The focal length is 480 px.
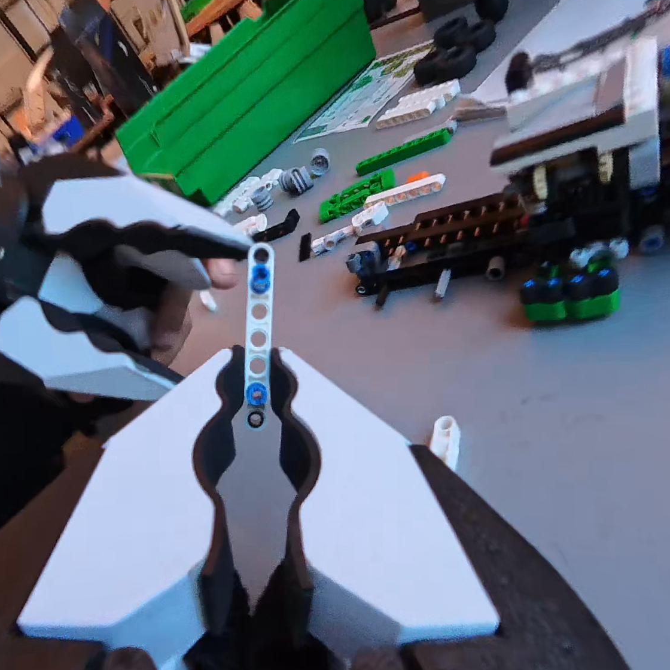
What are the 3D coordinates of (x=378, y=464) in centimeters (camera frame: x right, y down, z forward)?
(0.7, 2.5, 9.1)

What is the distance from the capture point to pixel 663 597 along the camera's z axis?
0.130 m

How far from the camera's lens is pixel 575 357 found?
197 mm

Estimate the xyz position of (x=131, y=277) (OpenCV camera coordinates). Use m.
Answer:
(-0.095, -0.025, 0.216)

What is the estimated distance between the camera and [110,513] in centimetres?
7.2

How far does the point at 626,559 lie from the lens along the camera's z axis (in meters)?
0.140

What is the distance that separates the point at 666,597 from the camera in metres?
0.130

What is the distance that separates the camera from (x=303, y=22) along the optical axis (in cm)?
55.8

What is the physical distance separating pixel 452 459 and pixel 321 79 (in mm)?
532

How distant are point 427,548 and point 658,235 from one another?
18.8 cm

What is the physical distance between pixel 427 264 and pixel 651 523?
159 mm

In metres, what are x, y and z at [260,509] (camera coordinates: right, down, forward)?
(-0.035, 0.080, 0.206)

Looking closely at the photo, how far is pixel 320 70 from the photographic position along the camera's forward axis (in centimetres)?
59.0

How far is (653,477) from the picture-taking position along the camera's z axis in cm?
15.4

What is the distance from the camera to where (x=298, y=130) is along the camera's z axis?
59.3 cm
